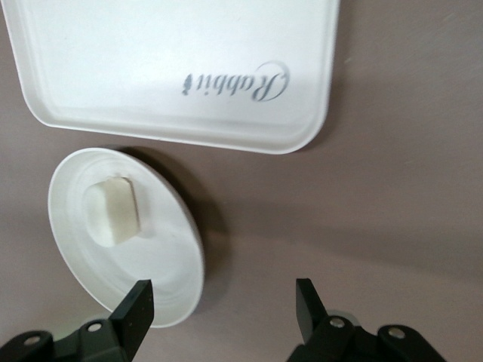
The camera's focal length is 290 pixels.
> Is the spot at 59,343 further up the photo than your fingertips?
no
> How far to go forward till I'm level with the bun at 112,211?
11.7 cm
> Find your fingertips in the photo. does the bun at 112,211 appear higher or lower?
higher
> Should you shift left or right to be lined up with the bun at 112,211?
left
